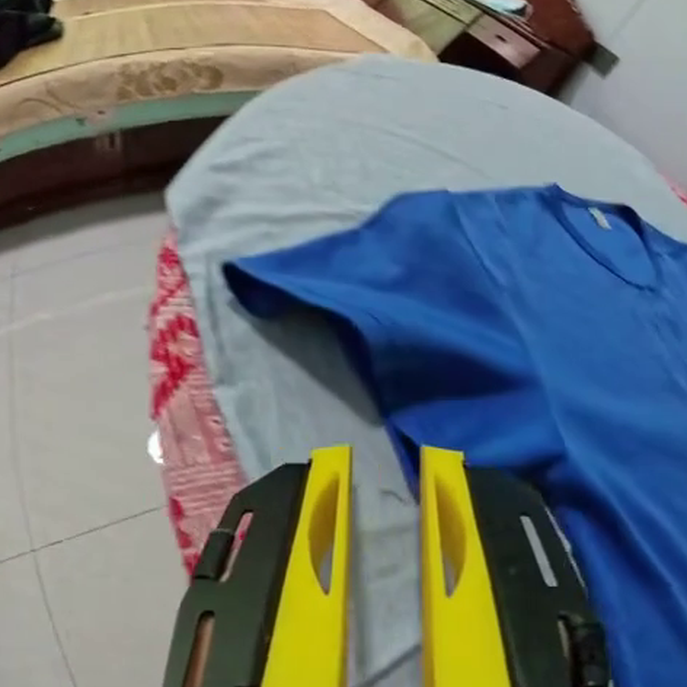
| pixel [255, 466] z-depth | 0.196m |
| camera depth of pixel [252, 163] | 0.357m |
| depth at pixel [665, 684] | 0.158m |
